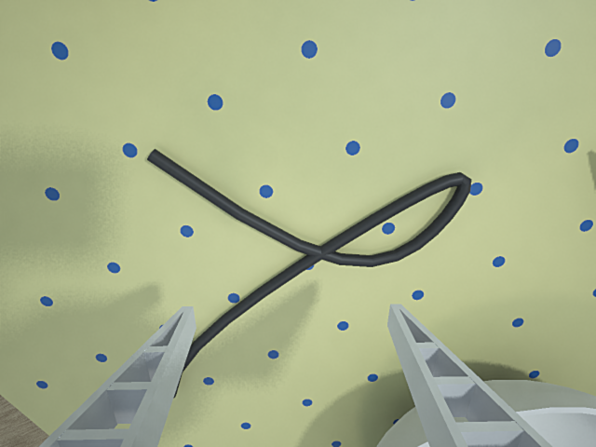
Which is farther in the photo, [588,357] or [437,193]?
[588,357]

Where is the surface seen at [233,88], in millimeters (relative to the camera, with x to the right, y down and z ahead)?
(-24, -50, 126)

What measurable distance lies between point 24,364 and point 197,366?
0.287 feet

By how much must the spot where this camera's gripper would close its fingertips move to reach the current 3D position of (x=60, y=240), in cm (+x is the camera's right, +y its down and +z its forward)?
(-10.0, -2.3, 3.4)

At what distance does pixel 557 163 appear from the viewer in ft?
0.458

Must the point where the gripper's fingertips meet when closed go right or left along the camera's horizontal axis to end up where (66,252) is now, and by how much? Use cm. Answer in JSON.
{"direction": "left", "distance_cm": 10.0}

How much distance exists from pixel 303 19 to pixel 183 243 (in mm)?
99

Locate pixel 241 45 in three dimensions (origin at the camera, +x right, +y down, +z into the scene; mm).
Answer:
(-20, -62, 121)

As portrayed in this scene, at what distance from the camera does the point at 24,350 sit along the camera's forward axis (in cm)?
17.2

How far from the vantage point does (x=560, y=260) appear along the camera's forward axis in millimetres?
157

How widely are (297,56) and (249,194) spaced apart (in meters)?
0.055

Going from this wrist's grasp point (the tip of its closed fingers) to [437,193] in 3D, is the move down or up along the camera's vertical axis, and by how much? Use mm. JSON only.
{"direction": "up", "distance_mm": 43}

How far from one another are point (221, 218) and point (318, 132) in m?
0.054

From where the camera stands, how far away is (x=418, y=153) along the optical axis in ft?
0.449

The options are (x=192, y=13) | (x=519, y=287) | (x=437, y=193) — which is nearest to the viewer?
(x=192, y=13)

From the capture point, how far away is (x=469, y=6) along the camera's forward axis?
0.386ft

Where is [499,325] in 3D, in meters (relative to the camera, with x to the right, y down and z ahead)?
(0.100, 0.051, 0.172)

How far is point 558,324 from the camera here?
0.564 ft

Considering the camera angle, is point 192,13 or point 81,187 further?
point 81,187

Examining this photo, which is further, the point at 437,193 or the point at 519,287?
the point at 519,287

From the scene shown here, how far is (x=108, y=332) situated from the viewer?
6.63 inches

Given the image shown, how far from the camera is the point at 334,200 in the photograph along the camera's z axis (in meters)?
0.144

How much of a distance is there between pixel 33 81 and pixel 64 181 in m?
0.037

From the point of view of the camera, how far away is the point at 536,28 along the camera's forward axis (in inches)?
4.74

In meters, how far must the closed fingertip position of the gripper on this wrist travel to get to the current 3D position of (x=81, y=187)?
0.100

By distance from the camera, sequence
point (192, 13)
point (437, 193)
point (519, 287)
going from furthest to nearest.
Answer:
point (519, 287)
point (437, 193)
point (192, 13)

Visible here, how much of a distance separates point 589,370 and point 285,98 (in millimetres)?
211
